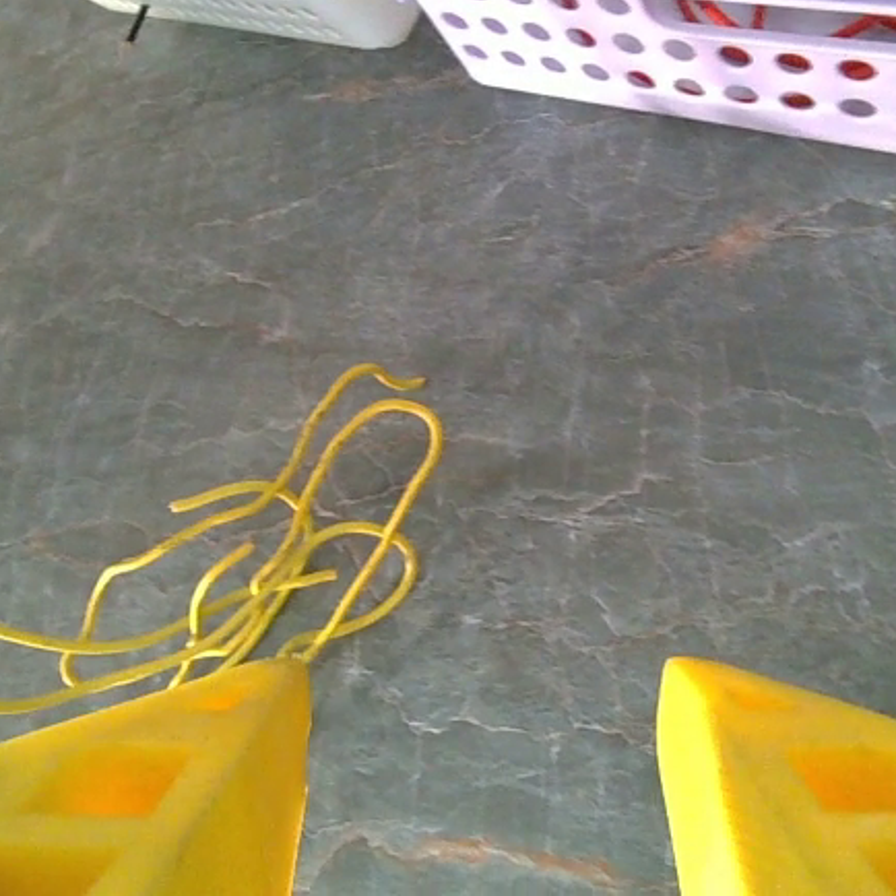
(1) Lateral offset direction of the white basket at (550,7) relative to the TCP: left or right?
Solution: Right.
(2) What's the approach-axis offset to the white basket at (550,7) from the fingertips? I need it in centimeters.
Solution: 17.0 centimeters.
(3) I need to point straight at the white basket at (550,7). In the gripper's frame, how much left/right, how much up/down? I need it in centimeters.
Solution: Right 1.7 centimeters, then up 7.1 centimeters.
